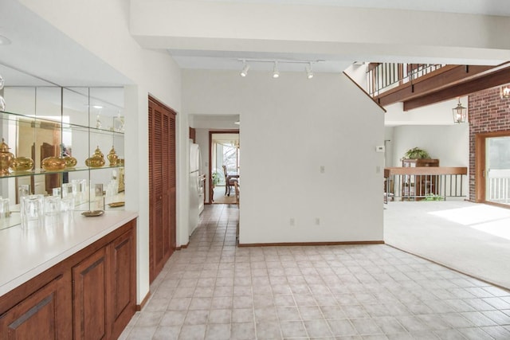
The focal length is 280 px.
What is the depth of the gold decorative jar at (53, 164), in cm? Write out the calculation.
Edge pixels: (41, 164), (65, 163)
Physical size ~ 16.9 cm
Apparent size = sqrt((65 - 41)**2 + (164 - 163)**2) = 24 px
Distance from the camera = focal length * physical size / apparent size = 280 * 16.9 / 24 = 197.2 cm
